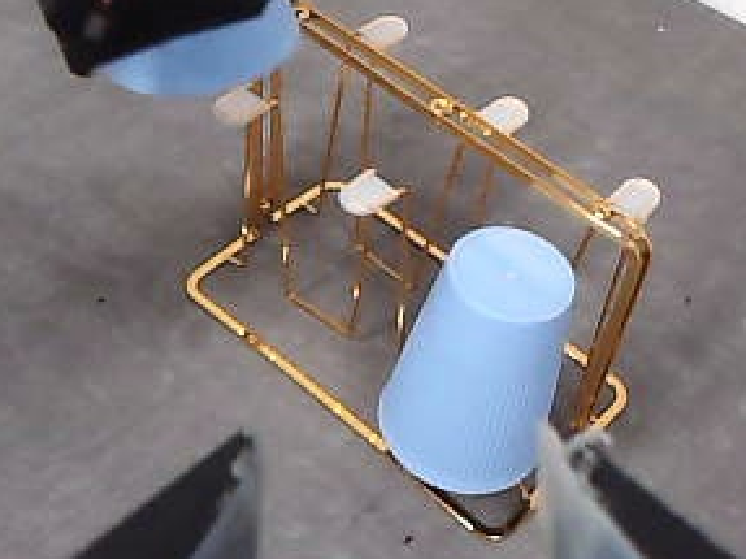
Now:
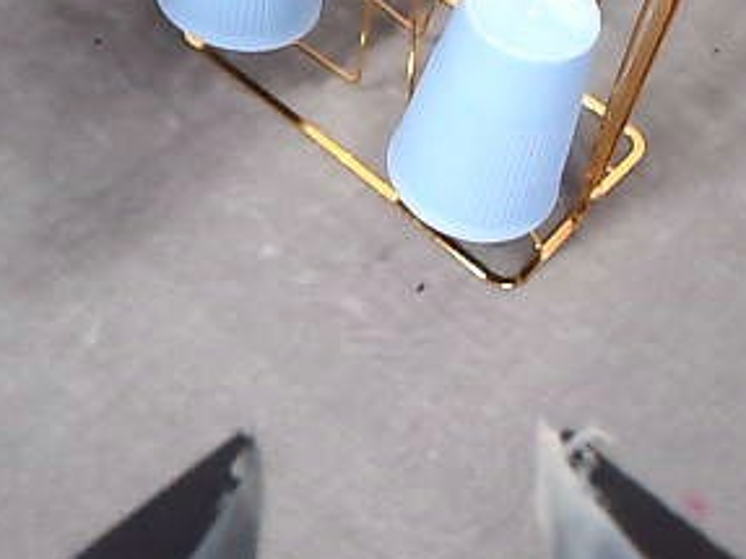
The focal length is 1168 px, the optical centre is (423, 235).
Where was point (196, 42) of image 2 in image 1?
[194, 297]
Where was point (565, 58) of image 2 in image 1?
[543, 320]
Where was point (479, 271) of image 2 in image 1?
[467, 523]
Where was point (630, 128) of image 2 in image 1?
[611, 377]
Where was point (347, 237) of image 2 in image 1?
[336, 490]
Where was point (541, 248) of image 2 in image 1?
[529, 498]
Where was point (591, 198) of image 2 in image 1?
hidden
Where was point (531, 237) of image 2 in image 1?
[518, 488]
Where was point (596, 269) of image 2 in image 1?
hidden
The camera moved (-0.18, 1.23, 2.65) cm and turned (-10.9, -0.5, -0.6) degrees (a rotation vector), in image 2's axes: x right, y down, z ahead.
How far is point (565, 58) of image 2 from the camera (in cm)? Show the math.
Match in image 1: (543, 320)
Lens distortion: small
With the camera's turn undone = (543, 320) rotated by (10.9, 0.5, 0.6) degrees = (554, 98)
Parallax in y = 98 - 58 = 40 px
Pixels from centre = 98 - 235 = -137 px
Depth = (focal length × move down - pixels from centre × move ahead) / parallax = (1168 × 1.23 - (-137) × 2.65) / 40 = (1436.64 - (-363.05)) / 40 = 1799.69 / 40 = 45.0 cm
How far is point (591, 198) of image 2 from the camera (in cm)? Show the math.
Match in image 1: hidden, so can't triangulate
Depth by eye ≈ 59.1 cm
